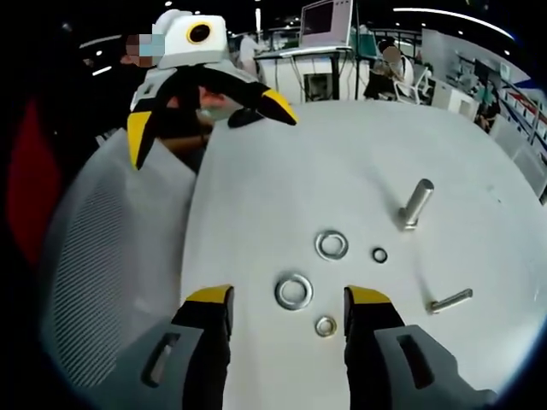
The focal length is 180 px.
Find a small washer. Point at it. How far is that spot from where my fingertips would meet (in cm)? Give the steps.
Where the fingertips would meet: at (286, 291), depth ≈ 12.5 cm
Small washer: at (327, 234), depth ≈ 19.0 cm
Ahead = object depth - fingertip depth = 19.0 - 12.5 = 6.5 cm
Right of the fingertips ≈ 4.6 cm
Down from the fingertips ≈ -3.4 cm
Straight-line distance = √(ahead² + right² + down²) = √(6.5² + 4.6² + (-3.4)²) = 8.7 cm
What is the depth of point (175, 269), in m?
0.199
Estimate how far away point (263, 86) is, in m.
0.162
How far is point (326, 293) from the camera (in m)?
0.150
